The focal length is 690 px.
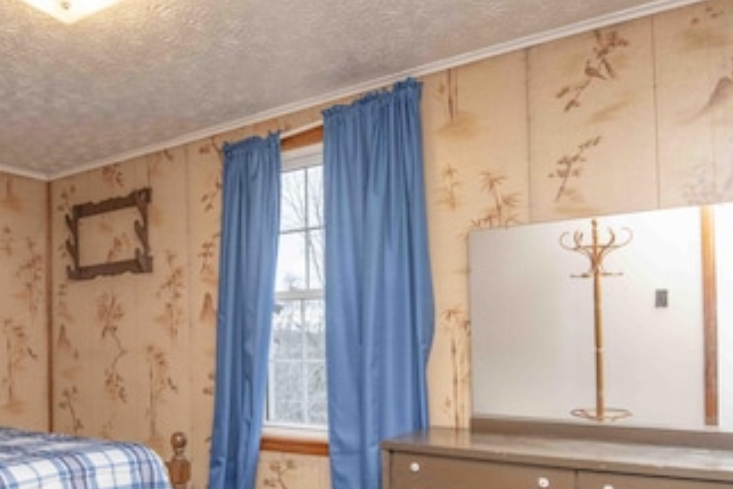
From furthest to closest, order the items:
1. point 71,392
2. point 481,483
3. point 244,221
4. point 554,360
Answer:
point 71,392 → point 244,221 → point 554,360 → point 481,483

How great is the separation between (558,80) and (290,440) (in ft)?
6.52

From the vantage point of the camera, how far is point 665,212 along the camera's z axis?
8.89 feet

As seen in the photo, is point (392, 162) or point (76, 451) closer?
point (76, 451)

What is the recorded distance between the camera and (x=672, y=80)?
2.80 meters

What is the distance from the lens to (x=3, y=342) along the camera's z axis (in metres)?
4.02

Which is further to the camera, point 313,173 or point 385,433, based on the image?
point 313,173

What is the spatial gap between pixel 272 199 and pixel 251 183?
6.1 inches

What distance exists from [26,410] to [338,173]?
8.57ft

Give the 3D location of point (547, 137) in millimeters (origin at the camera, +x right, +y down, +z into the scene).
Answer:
(677, -398, 2978)

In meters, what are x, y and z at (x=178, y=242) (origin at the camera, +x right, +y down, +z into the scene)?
(-1.08, -0.01, 3.86)

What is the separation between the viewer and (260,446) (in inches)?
135

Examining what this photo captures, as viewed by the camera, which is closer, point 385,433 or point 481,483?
point 481,483

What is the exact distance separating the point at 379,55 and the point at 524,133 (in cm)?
67

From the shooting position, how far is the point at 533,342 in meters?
2.87

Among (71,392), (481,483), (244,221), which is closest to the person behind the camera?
(481,483)

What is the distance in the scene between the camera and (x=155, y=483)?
2.73m

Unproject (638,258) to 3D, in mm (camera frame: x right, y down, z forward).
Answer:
(945, 70, 2726)

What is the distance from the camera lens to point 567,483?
7.44 feet

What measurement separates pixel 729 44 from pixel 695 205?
550 millimetres

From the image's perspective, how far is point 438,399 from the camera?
3042 mm

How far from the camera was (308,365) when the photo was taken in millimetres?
3567

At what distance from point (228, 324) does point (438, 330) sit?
3.62 ft
